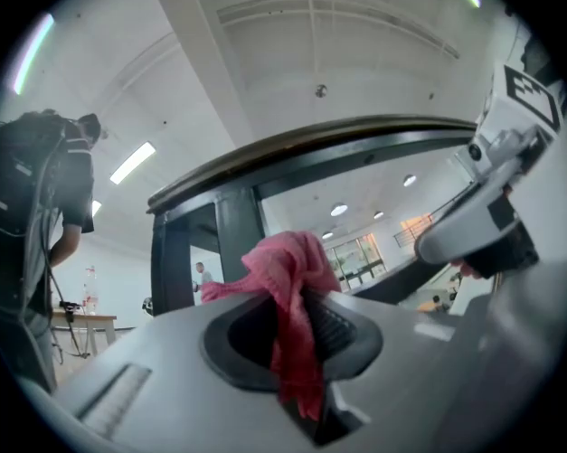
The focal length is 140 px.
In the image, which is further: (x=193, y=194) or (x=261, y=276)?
(x=193, y=194)

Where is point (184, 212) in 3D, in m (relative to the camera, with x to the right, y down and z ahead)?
(-0.143, -0.020, 0.172)

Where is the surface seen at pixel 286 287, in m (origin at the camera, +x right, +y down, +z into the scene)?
(0.002, 0.046, 0.096)

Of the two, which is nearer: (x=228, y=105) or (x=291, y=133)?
(x=291, y=133)

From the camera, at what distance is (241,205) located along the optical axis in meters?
0.150

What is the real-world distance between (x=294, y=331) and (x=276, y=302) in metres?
0.031

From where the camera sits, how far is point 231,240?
13.8cm

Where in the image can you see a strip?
(296, 357)

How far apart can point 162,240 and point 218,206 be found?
0.112 meters

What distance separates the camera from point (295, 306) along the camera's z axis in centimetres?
9.7

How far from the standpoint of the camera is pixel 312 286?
4.27 inches

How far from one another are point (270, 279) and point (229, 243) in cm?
6.8

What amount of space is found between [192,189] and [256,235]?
0.392ft

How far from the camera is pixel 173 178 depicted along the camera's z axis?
7.495 ft

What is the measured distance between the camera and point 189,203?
0.167 m

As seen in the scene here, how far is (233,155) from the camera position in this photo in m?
0.164

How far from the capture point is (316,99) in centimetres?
140.4

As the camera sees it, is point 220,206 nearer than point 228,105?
Yes
